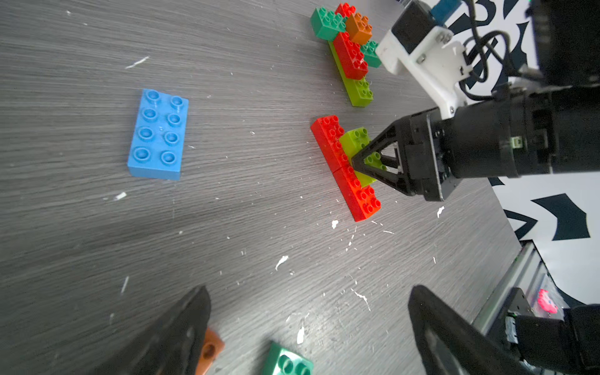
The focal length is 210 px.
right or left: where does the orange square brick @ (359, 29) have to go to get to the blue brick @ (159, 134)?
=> left
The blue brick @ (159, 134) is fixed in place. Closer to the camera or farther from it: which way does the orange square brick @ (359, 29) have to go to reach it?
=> closer
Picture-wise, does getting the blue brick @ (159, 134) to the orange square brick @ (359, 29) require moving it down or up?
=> up
